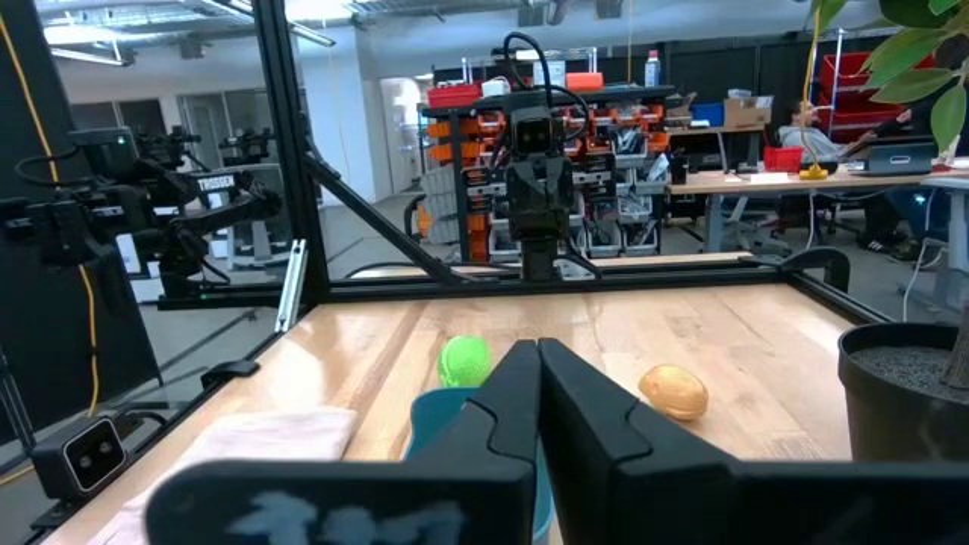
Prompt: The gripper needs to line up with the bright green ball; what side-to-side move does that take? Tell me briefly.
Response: Just about 4 centimetres to the left.

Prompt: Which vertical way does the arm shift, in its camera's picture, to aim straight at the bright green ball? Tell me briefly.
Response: Down, in the camera frame.

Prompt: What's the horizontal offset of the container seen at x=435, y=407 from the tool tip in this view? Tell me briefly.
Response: 5 centimetres to the left to line up with the container seen at x=435, y=407.

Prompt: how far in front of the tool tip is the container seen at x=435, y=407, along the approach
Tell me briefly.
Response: Looks like 22 centimetres.

